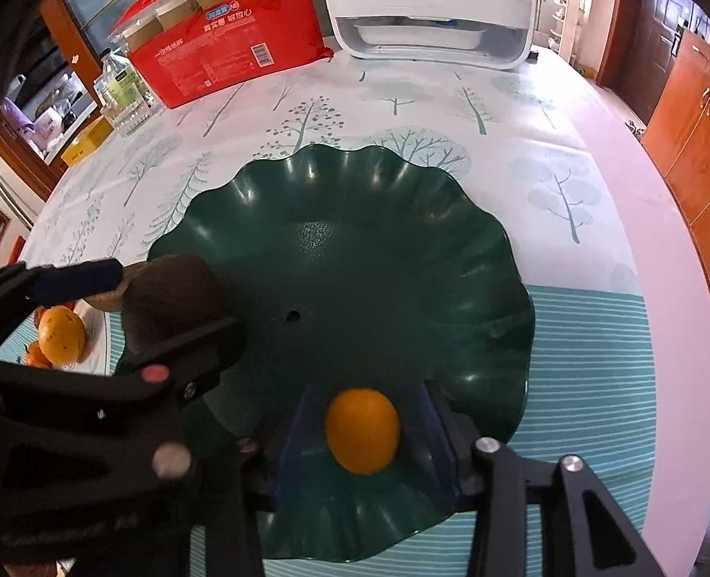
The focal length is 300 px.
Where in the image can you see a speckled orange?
(62, 335)

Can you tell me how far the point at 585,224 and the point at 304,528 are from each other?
253 mm

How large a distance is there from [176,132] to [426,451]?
0.454m

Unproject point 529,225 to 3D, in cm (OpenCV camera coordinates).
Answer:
(11.5, -4.4, 17.2)

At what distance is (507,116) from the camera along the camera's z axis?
0.227 m

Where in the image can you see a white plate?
(96, 330)

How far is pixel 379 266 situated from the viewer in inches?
6.41

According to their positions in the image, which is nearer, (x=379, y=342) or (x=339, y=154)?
(x=379, y=342)

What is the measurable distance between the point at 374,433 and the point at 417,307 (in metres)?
0.066

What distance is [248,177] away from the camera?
0.641ft

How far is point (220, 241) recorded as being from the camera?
189 millimetres

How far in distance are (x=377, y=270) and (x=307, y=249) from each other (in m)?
0.045

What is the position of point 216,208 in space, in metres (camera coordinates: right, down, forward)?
(-0.098, -0.058, 0.192)

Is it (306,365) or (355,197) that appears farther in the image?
(355,197)

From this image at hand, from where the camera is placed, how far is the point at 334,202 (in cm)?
18.6

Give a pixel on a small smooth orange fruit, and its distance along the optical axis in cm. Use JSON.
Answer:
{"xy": [362, 431], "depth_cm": 10.8}

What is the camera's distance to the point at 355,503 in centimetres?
10.7

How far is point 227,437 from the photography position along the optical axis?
5.35 inches

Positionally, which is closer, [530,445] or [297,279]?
[530,445]

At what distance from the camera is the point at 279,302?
0.165 metres
